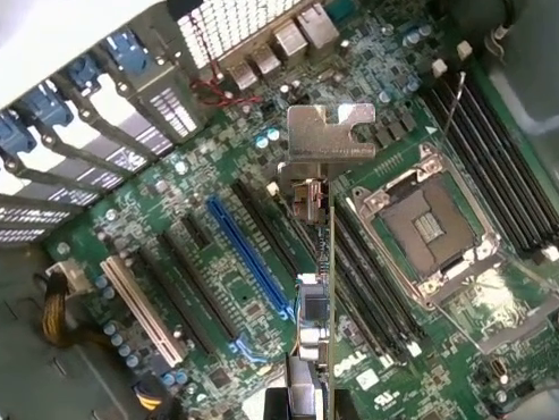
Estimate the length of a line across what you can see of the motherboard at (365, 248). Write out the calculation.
Physical size: about 30.2 cm
Opposite edges: (169, 392), (520, 135)
Size in pixels = sqrt((520 - 169)^2 + (392 - 135)^2) = 435 px
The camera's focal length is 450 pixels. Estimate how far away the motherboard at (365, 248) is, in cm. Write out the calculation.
Depth = focal length * physical size / size in pixels = 450 * 30.2 / 435 = 31.2 cm
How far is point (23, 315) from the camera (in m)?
0.256
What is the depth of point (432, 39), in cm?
30.2
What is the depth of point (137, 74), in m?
0.194
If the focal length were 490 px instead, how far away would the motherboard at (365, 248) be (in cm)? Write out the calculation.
Depth = focal length * physical size / size in pixels = 490 * 30.2 / 435 = 34.0 cm
